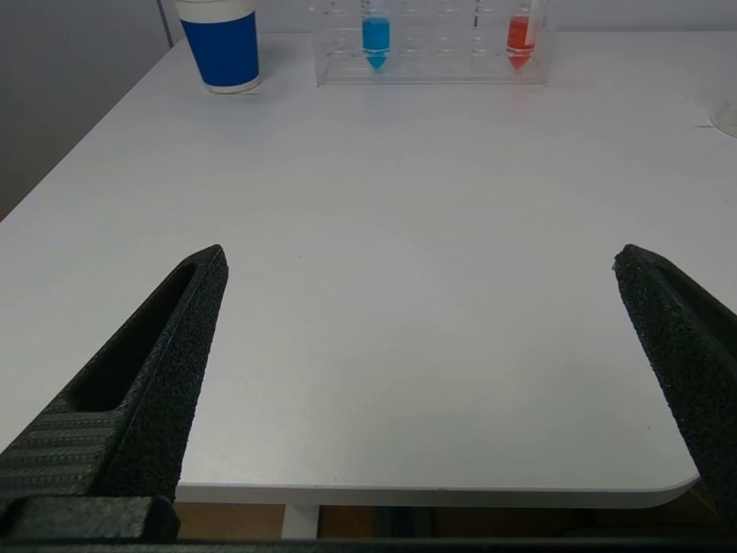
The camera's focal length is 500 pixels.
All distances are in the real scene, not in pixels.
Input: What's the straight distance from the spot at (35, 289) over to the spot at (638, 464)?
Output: 353mm
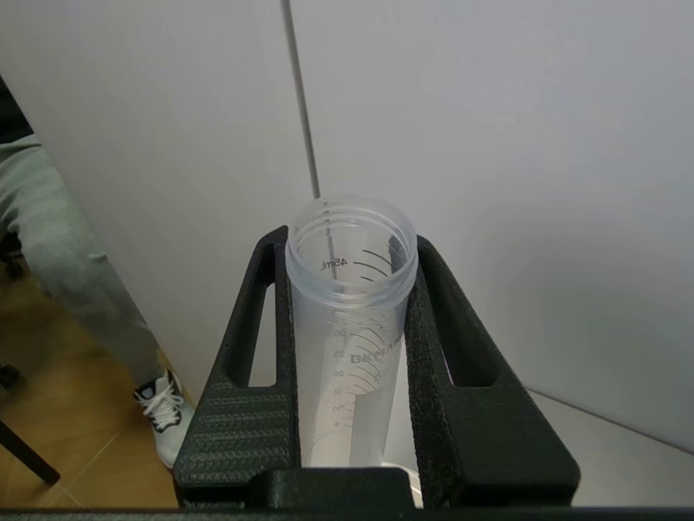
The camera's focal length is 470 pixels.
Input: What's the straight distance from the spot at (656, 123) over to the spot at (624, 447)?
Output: 225mm
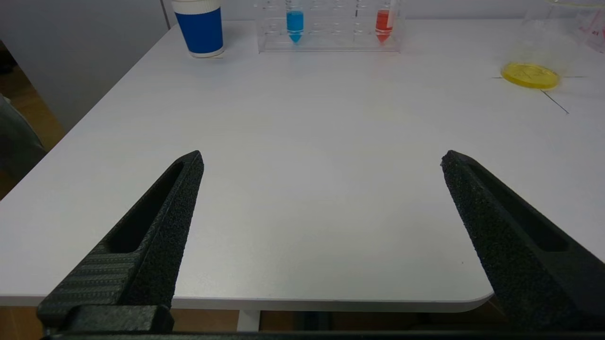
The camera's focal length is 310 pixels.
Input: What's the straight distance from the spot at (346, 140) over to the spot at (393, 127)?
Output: 63mm
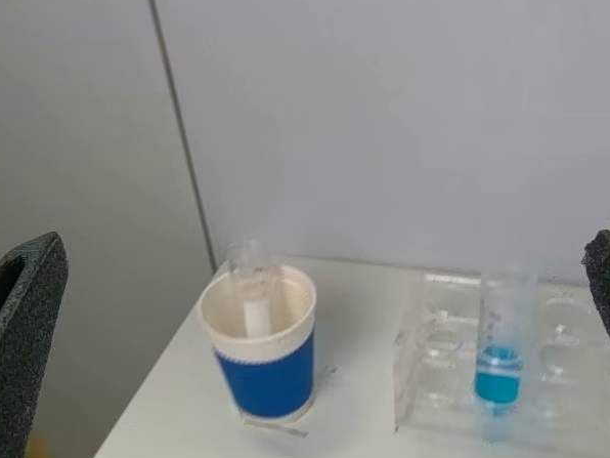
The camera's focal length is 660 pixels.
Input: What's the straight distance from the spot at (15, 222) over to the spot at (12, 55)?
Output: 230mm
